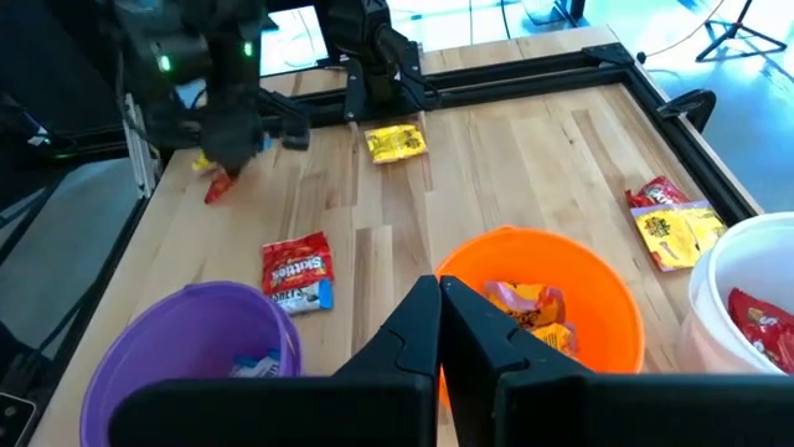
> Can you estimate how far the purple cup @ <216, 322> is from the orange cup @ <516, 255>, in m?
0.268 m
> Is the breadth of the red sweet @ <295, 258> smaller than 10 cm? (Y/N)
Y
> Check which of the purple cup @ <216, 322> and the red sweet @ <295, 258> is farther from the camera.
The red sweet
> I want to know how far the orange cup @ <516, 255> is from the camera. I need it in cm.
33.3 cm
